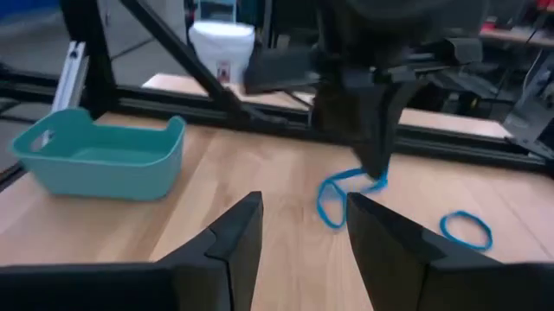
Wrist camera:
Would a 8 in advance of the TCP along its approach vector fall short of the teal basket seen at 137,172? No
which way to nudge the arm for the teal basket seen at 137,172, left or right left
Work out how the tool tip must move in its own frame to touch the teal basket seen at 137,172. Left by 5.8 in, then down by 2.1 in, then forward by 6.0 in
